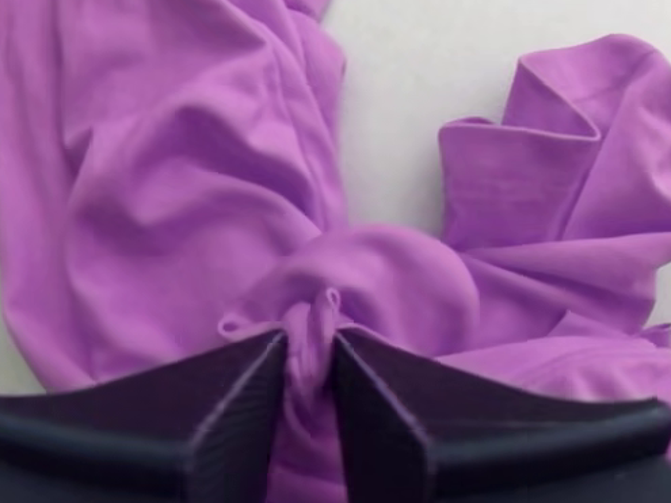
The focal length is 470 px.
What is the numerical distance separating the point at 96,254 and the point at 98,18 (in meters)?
0.09

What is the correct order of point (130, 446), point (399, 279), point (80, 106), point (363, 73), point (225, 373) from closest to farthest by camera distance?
point (130, 446) → point (225, 373) → point (399, 279) → point (80, 106) → point (363, 73)

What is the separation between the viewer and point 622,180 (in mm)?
131

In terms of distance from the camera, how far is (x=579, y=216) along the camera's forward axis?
0.14 metres

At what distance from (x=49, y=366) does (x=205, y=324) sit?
55 mm

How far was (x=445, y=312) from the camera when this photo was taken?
4.82 inches

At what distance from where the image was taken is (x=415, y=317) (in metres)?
0.12

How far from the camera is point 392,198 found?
16.0 centimetres

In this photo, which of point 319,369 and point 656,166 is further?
point 656,166

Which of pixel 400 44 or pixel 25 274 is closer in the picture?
pixel 25 274

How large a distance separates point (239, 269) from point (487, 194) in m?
0.08

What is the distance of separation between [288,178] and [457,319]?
0.06 meters

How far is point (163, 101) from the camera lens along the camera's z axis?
122 mm

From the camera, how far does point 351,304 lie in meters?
0.12

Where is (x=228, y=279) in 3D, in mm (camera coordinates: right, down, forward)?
(-30, 8, 129)

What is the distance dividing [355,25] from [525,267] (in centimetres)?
11.0

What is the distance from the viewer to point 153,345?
125 mm

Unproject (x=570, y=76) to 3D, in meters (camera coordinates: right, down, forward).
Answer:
(0.088, -0.063, 0.149)

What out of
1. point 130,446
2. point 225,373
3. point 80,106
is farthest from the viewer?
point 80,106

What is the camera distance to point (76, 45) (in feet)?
0.46

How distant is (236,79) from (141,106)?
0.118 ft

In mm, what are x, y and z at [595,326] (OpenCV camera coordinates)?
(85, 26, 135)
